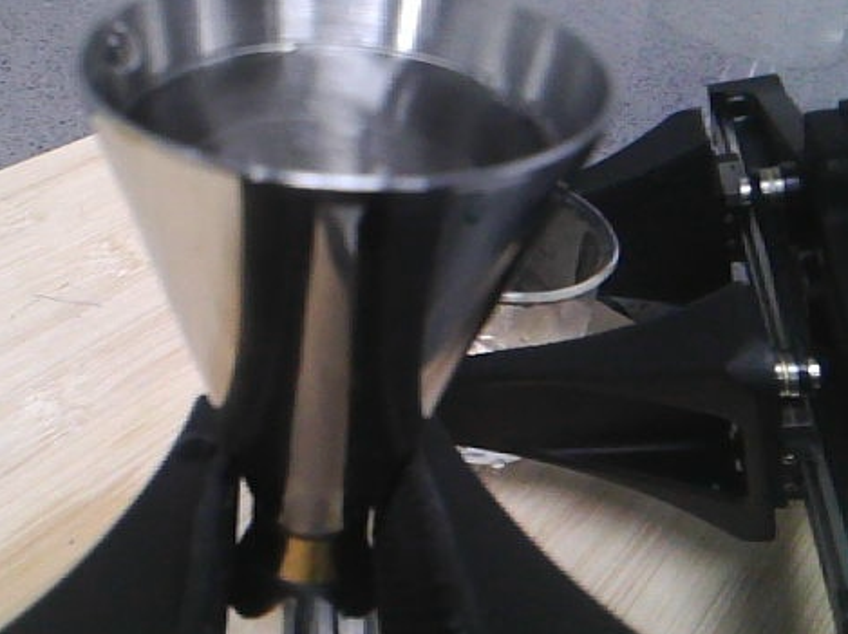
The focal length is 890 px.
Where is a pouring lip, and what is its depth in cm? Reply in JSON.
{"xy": [485, 177], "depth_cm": 6.4}
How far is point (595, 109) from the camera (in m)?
0.079
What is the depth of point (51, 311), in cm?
26.3
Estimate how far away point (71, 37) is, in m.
0.450
